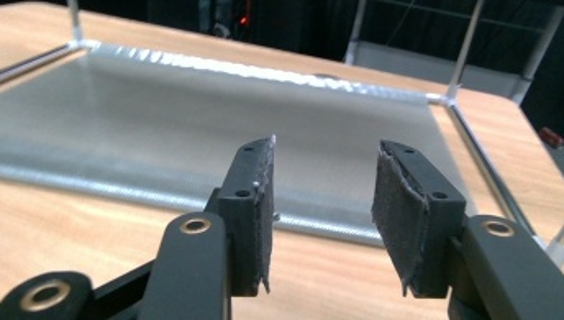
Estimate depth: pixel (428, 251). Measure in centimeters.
7.6 centimeters
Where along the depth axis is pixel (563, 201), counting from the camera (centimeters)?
28.6 centimeters
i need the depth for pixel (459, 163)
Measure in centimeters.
32.1 centimeters
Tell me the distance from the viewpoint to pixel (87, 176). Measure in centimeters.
25.7 centimeters
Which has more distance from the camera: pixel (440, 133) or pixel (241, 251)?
pixel (440, 133)
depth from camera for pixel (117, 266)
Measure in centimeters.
19.8 centimeters
